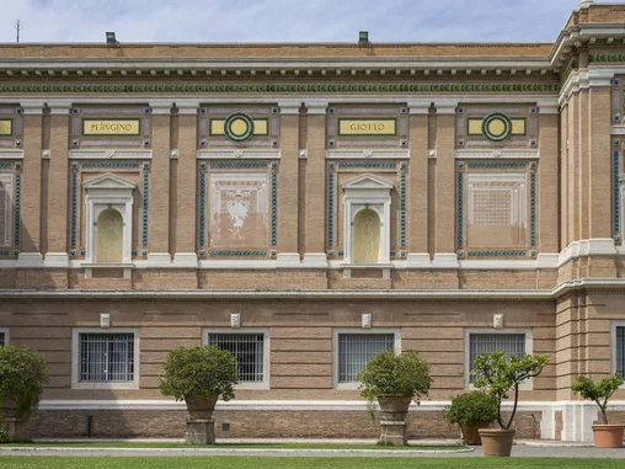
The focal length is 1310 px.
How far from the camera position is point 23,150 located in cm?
4660

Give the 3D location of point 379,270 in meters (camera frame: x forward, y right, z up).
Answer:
(45.90, 2.36, -1.25)

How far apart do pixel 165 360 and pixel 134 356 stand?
116cm

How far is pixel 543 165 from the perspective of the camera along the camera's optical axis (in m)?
45.9

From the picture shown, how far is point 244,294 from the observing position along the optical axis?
4551cm

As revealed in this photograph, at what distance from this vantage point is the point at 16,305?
1811 inches

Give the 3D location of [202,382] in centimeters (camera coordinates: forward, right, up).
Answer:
(3943, -333, -446)

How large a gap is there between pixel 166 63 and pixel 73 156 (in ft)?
15.5

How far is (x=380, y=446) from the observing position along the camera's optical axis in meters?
38.5

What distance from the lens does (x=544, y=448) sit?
1500 inches

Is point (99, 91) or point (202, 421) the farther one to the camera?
point (99, 91)

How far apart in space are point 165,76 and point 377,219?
9.08m

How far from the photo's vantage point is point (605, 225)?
42647mm

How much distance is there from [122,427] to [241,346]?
4.98 metres

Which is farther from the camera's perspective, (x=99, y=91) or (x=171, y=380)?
(x=99, y=91)

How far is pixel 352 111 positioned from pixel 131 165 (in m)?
8.11

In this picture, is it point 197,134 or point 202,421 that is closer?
point 202,421

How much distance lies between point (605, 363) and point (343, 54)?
1434cm

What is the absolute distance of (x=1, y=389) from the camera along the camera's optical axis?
40476 millimetres

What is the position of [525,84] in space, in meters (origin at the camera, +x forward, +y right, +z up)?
(46.31, 7.55, 5.31)

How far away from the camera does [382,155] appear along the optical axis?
46.2 m
